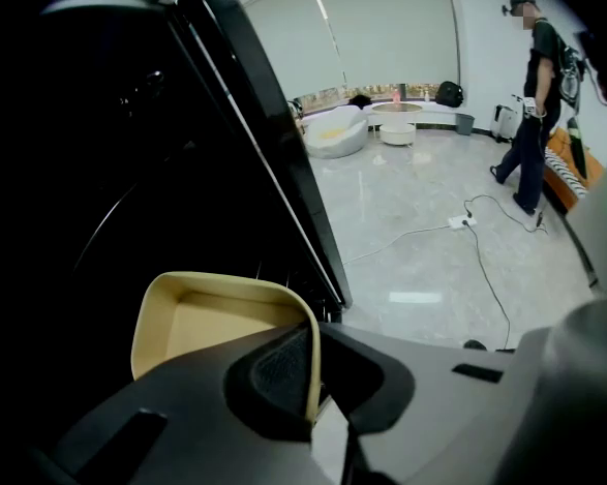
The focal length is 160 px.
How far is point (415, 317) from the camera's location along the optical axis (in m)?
0.639

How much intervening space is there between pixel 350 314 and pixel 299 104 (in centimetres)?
274.3

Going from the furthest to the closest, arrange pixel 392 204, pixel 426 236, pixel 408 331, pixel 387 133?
pixel 387 133 > pixel 392 204 > pixel 426 236 > pixel 408 331

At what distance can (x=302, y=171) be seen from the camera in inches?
8.25

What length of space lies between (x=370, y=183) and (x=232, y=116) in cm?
144.4

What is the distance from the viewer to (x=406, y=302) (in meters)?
0.699

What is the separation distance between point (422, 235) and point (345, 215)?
572 millimetres

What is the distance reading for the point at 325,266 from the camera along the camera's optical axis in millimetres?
401

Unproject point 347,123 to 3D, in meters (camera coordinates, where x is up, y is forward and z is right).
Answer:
(1.574, 1.735, 0.576)

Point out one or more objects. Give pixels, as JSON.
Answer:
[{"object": "person", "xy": [537, 119]}, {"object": "container", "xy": [206, 320]}]

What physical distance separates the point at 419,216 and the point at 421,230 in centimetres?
12.8

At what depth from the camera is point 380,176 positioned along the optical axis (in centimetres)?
135.2

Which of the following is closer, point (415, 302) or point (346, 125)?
point (415, 302)

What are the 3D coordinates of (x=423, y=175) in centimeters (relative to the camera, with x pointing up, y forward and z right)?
(64.1, 118.5, 111.9)

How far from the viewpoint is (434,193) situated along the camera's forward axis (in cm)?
102.4

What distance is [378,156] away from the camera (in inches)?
61.54

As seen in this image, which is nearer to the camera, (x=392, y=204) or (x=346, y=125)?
(x=392, y=204)

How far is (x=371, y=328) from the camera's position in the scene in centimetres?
69.5
